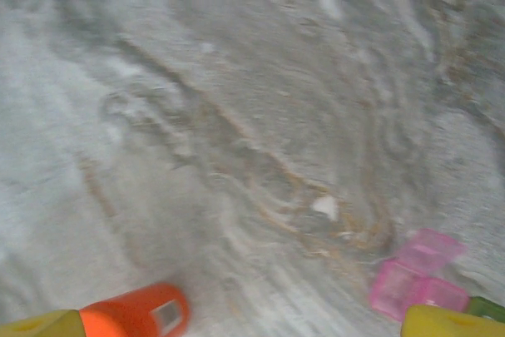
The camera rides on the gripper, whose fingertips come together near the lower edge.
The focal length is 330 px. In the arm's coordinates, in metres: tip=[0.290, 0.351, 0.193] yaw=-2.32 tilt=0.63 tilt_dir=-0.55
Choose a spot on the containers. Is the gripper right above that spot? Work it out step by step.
Containers: at (415, 277)
Going straight down, the gripper lands at: (274, 280)
Error right in the picture ≈ 0.104 m
Error up in the picture ≈ 0.001 m
Picture right, in the arm's axes = (cos(yaw), sin(yaw)) = (cos(-2.32), sin(-2.32)) = (-0.681, -0.732)
Picture up, in the arm's axes = (-sin(yaw), cos(yaw)) = (0.732, -0.681)
Move = error right * picture right + error up * picture up = 0.104 * (-0.681, -0.732) + 0.001 * (0.732, -0.681) = (-0.070, -0.077) m
Target = tip + move = (0.290, 0.351) + (-0.070, -0.077) = (0.220, 0.274) m
Distance to move = sqrt((-0.070)^2 + (-0.077)^2) = 0.104 m
Lined up (within 0.02 m)? 0.104 >= 0.02, so no
